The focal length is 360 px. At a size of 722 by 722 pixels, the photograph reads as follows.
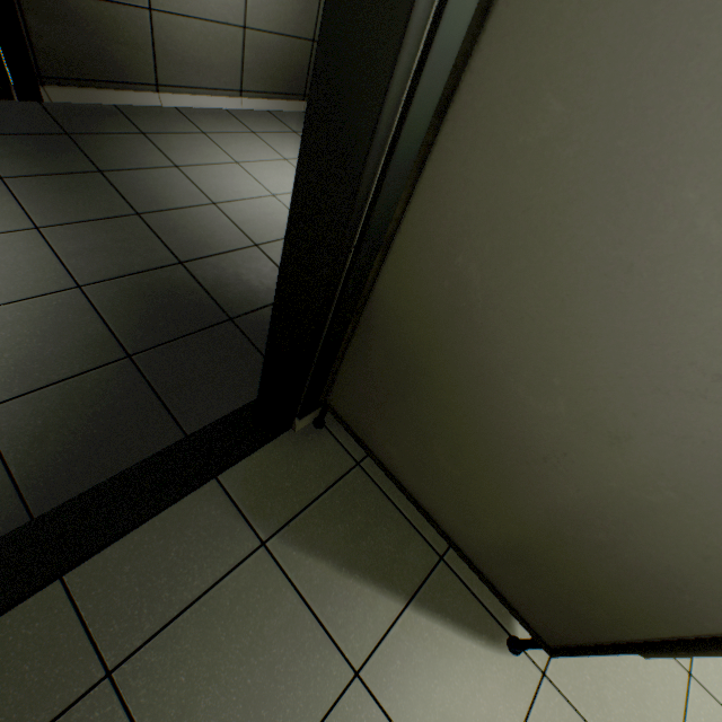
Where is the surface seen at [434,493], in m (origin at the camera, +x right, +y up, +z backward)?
(0.26, -0.46, -1.26)

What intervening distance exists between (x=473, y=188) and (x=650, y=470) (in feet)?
2.27

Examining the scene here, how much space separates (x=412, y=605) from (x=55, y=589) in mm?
1135

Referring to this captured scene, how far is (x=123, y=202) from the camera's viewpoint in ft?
7.32

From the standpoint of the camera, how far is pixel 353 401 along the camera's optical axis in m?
1.38

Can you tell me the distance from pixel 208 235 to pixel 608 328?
7.44 feet

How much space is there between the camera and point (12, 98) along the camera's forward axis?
2.56 metres

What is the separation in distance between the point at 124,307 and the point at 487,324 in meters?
1.71

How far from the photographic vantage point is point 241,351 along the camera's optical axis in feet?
5.90

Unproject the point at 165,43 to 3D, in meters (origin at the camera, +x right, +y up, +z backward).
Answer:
(-1.59, 2.58, -2.93)

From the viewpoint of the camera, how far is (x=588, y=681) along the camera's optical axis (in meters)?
1.34

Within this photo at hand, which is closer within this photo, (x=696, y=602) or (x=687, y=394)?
(x=687, y=394)

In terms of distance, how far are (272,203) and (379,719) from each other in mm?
2911

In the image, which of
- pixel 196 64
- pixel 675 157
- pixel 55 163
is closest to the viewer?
pixel 675 157

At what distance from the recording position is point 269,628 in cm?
115

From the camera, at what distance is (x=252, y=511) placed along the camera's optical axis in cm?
135

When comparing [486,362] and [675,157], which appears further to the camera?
[486,362]

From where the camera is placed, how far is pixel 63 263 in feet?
5.92

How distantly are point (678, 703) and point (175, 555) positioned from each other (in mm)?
1960

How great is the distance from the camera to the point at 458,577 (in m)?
1.43

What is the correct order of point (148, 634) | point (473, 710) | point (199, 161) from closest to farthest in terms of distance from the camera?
1. point (148, 634)
2. point (473, 710)
3. point (199, 161)

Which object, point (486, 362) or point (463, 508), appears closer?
point (486, 362)

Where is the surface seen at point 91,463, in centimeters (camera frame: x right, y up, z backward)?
(-96, -37, -129)
